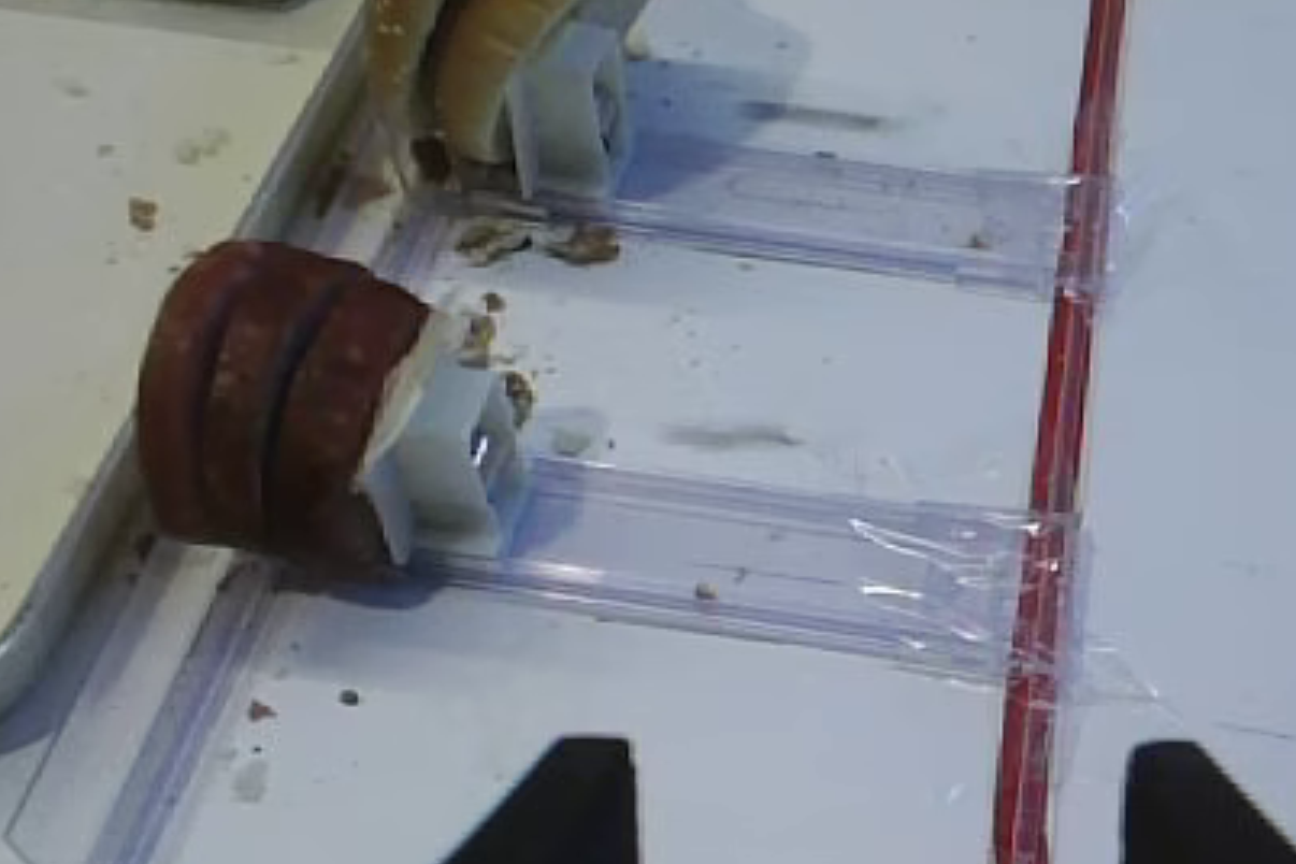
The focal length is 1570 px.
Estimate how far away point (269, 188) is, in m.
0.372
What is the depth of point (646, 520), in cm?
34.9
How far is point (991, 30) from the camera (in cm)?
45.5
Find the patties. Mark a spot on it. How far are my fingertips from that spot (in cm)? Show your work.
Where the fingertips would meet: pixel (876, 748), depth ≈ 12.2 cm
Patties: pixel (275, 404), depth ≈ 29.3 cm
Forward = object depth - fingertip depth = 29.3 - 12.2 = 17.1 cm
Right of the fingertips ≈ -11.2 cm
Down from the fingertips ≈ -2.9 cm
Distance = √(forward² + right² + down²) = √(17.1² + (-11.2)² + (-2.9)²) = 20.6 cm
